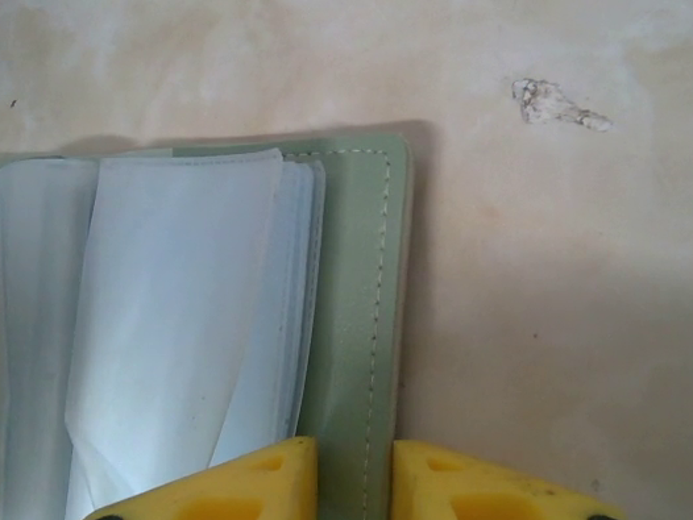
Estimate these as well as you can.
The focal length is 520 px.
**Question:** Say the depth of the table at 592,274. In meters, please.
**Answer:** 0.079m

**Question:** Tell me: point 584,225 or point 165,364, which is nearer the camera?
**Answer:** point 584,225

**Question:** the depth at point 224,138 in meters?
**Answer:** 0.116m

**Question:** What distance is point 435,124 from the camera at in meters?
**Answer:** 0.093m

**Question:** Depth to point 366,395, please. In meters, please.
**Answer:** 0.089m

**Question:** How far apart, point to point, are the table at 592,274 and point 435,124 in meters?
**Answer:** 0.037m

